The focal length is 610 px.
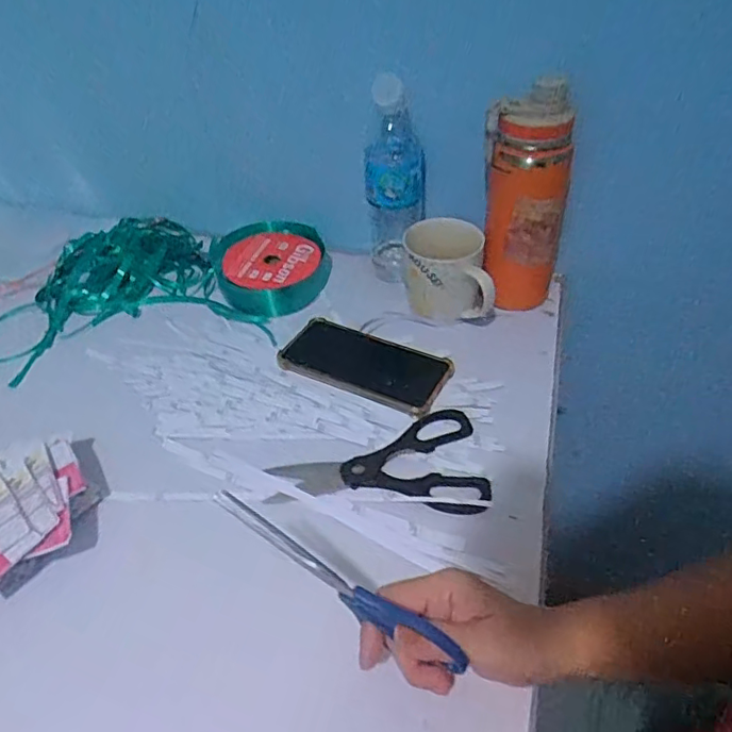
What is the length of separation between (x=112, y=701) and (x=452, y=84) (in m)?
0.571

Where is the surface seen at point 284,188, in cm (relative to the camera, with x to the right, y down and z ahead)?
(-9.8, -21.3, 73.1)

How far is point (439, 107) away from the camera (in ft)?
1.958

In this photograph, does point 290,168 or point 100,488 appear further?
point 290,168

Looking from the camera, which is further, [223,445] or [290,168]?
[290,168]

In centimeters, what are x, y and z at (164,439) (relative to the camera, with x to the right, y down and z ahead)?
(-18.8, 6.9, 56.7)

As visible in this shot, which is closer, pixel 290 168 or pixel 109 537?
pixel 109 537

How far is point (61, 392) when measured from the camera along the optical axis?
24.32 inches

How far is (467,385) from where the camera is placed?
59.7 cm

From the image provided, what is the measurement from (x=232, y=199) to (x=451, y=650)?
24.45 inches

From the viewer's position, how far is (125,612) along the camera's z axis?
462 mm

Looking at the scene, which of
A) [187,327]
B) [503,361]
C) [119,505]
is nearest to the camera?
[119,505]

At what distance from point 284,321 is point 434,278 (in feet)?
0.572

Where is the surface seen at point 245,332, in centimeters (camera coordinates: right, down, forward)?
(-13.4, -3.7, 67.5)

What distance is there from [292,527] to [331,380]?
6.37 inches

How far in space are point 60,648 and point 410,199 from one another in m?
0.522

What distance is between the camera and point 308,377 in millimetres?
611

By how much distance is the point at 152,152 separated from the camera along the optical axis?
0.767 meters

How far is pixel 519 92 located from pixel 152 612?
54.9cm

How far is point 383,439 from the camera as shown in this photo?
1.816 ft

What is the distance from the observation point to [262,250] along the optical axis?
0.722m

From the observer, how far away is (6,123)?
0.793m

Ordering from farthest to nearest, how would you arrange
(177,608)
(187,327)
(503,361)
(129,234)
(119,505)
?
(129,234) > (187,327) > (503,361) > (119,505) > (177,608)
